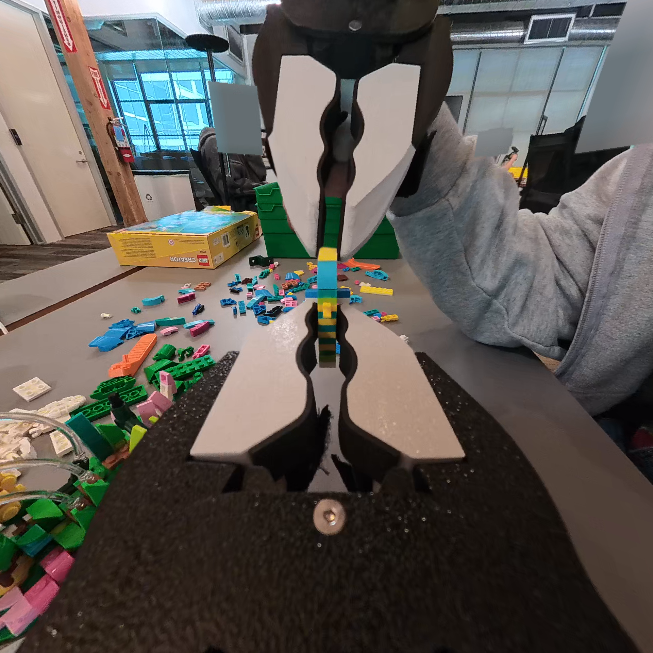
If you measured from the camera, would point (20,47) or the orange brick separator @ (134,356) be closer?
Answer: the orange brick separator @ (134,356)
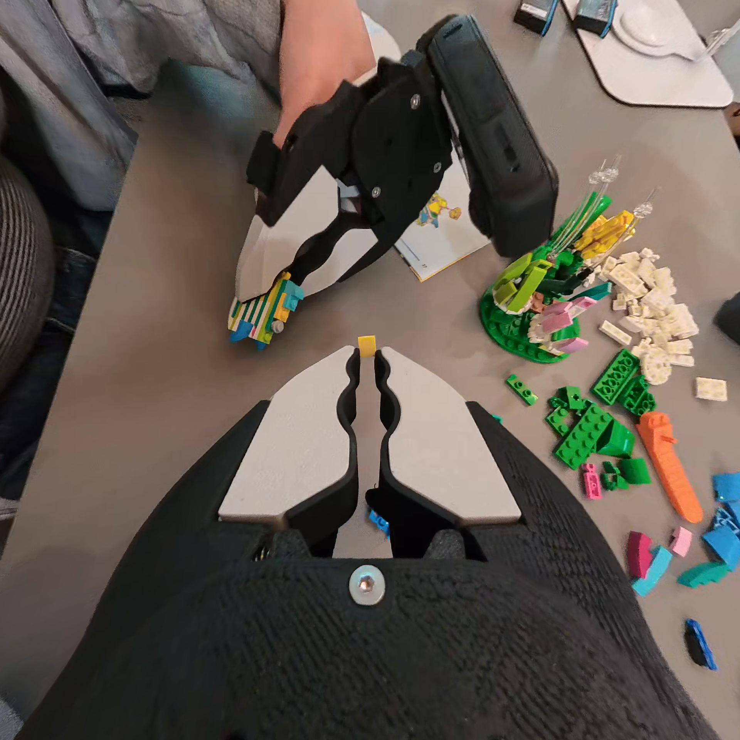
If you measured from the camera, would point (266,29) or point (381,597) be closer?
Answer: point (381,597)
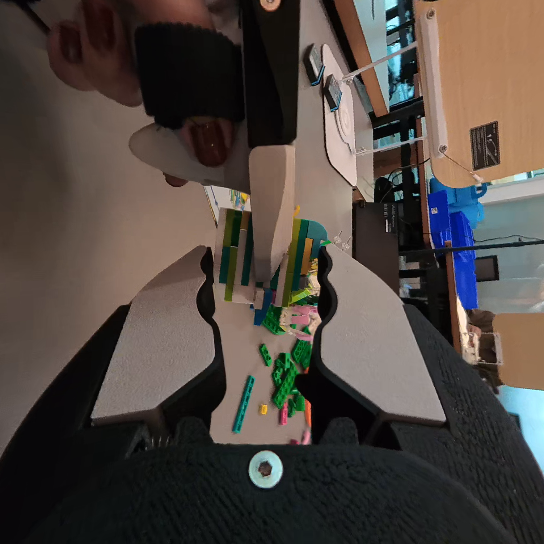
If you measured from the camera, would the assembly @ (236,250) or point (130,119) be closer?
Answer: the assembly @ (236,250)
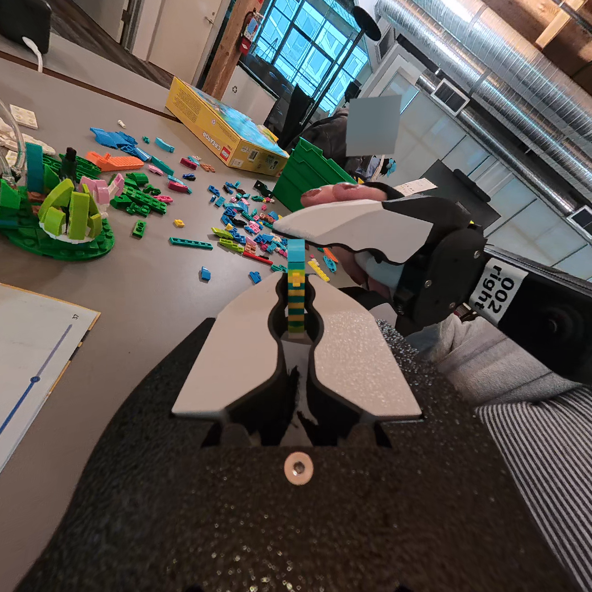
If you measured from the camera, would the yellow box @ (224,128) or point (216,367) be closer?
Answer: point (216,367)
